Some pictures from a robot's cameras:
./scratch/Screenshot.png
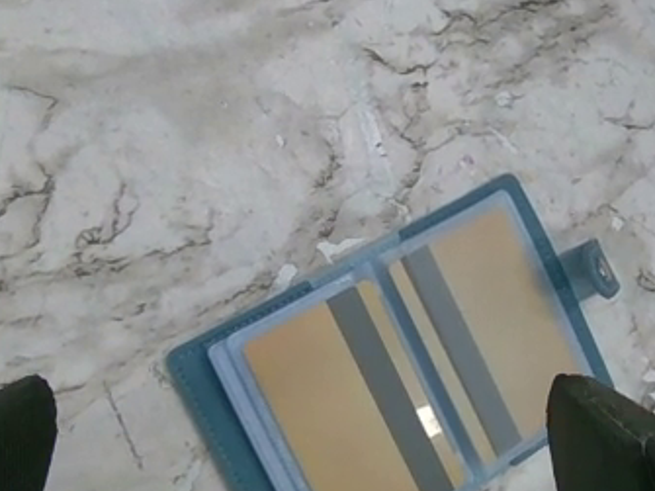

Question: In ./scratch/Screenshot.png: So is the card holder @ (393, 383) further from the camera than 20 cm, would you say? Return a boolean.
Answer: True

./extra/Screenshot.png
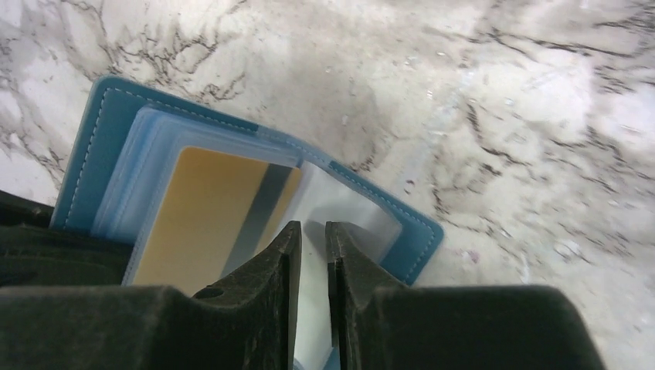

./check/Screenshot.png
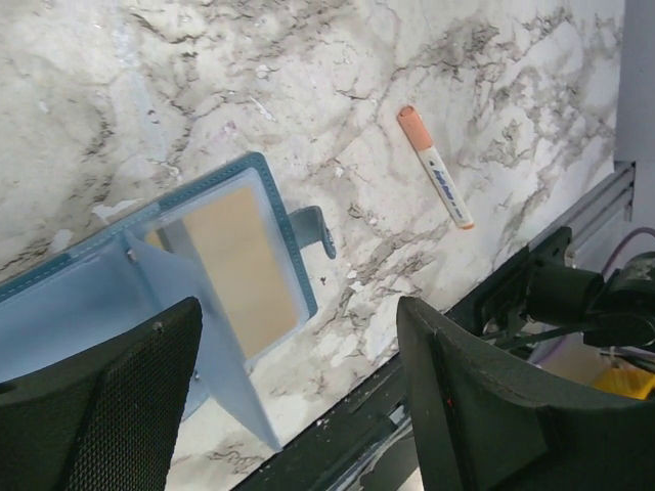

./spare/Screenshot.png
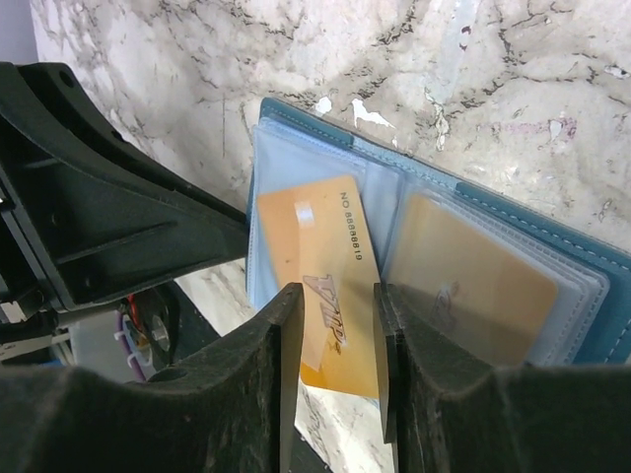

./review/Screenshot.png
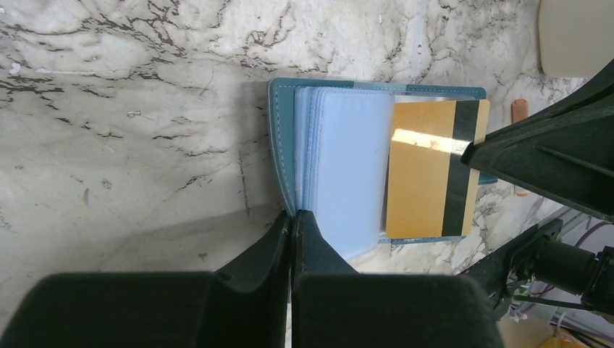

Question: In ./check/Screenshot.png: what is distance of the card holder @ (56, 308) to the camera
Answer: 16.6 cm.

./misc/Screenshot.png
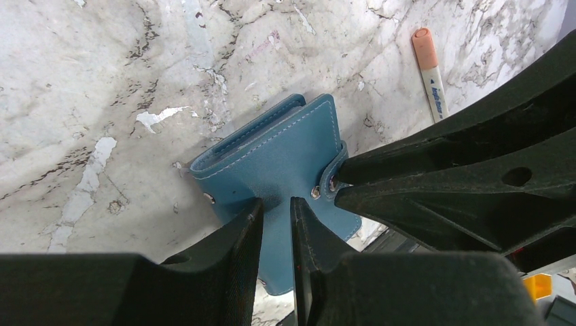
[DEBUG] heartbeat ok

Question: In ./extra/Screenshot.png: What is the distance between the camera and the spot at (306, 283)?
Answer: 16.1 cm.

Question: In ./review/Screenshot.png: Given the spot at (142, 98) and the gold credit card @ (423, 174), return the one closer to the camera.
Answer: The spot at (142, 98).

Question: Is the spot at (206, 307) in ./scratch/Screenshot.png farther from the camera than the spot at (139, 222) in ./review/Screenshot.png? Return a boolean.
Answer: True

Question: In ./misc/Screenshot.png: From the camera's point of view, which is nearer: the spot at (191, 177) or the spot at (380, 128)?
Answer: The spot at (191, 177).

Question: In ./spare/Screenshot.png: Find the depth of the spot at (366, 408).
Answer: 18.4 cm.

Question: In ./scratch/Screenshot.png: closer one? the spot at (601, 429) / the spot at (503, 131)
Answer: The spot at (601, 429).

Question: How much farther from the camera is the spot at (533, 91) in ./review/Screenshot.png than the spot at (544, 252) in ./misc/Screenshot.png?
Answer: 18.5 cm.

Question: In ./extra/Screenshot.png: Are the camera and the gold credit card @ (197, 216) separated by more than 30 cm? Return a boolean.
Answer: False

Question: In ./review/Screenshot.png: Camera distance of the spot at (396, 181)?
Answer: 17.5 cm.

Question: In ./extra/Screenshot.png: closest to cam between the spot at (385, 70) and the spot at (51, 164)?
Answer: The spot at (385, 70).

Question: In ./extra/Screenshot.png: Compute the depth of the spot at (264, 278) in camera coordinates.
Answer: 8.4 cm.

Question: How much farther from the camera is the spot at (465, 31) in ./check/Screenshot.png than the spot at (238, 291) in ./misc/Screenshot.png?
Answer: 24.7 cm.

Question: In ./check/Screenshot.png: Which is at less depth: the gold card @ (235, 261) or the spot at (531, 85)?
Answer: The gold card @ (235, 261).

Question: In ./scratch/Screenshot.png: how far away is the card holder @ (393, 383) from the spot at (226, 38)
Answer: 14.0 cm.

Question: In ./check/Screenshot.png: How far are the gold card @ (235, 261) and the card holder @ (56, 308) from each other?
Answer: 7.9 cm.

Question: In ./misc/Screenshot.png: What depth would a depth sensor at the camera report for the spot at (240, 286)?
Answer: 8.2 cm.

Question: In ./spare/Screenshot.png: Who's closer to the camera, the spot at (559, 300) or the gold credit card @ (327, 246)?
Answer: The spot at (559, 300).

